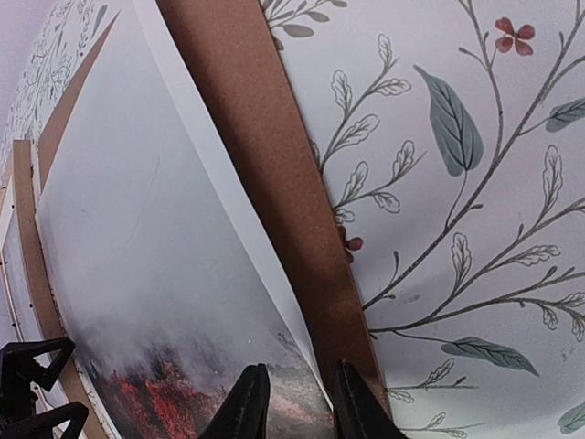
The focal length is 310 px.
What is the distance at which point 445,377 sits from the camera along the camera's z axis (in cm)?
8.4

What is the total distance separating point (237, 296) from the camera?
121 millimetres

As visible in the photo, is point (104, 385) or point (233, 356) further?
point (104, 385)

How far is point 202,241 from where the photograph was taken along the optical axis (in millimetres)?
129

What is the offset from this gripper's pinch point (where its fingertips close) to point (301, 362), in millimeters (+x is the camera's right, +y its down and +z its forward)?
(1, 2, 16)

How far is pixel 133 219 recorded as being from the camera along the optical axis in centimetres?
15.7

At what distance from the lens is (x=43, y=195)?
0.844ft

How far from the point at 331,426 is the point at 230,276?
0.07 metres

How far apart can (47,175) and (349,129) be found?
305mm

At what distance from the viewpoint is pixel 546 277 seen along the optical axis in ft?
0.22

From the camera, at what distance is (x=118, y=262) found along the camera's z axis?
0.561 feet

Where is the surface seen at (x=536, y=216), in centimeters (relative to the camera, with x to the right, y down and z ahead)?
(6.8, 0.0, 6.9)

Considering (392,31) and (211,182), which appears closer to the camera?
(392,31)

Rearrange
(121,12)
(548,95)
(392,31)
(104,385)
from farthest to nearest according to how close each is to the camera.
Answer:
(104,385), (121,12), (392,31), (548,95)

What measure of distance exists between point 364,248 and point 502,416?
0.08 m

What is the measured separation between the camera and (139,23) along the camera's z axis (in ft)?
0.49

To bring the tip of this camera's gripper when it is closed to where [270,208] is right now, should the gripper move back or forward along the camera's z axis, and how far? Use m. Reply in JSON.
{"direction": "forward", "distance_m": 0.018}

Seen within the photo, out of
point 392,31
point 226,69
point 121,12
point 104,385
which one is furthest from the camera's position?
point 104,385

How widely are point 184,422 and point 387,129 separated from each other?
19.3cm

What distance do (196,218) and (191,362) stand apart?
76 millimetres

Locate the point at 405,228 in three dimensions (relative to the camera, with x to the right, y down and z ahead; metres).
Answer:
(0.033, 0.003, 0.089)

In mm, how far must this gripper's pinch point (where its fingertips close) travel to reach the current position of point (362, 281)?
38

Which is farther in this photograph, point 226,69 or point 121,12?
point 121,12

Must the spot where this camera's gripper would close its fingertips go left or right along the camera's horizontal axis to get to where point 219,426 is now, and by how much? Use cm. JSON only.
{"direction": "left", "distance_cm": 1.8}

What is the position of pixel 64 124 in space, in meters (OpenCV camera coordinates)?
(-0.203, -0.082, 0.215)

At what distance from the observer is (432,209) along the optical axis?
0.09 m

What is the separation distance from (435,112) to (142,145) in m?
0.14
